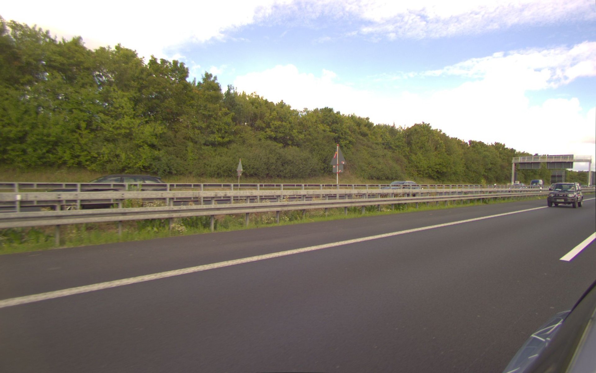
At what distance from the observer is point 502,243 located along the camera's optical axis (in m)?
7.71

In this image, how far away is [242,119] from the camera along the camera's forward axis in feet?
125

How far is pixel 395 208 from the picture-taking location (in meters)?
17.3

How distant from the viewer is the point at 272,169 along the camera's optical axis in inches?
1431

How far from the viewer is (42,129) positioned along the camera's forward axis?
901 inches

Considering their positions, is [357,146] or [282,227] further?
[357,146]

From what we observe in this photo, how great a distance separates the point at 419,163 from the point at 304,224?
179 feet

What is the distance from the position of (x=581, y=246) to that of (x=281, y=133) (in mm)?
34247

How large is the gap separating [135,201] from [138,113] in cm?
2389

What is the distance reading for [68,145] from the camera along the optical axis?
2452 cm

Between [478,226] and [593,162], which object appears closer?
[478,226]

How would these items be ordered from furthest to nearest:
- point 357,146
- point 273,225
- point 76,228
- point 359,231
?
point 357,146, point 273,225, point 359,231, point 76,228

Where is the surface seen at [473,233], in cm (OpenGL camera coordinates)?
(531, -145, -913)

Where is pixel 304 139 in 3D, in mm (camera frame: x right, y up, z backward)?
(1522, 6039, -44657)

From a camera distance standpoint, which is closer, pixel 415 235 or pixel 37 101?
pixel 415 235

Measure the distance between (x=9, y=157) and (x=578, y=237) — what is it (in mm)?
33220

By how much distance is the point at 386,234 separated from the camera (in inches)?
350

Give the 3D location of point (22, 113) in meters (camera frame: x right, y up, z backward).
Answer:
(-19.76, 4.87, -22.44)

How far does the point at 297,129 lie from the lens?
42382mm

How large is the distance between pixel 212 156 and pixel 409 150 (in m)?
43.4

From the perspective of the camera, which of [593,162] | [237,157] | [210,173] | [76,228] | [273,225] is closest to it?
[76,228]

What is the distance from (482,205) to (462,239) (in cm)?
1543

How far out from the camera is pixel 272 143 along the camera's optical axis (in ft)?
125
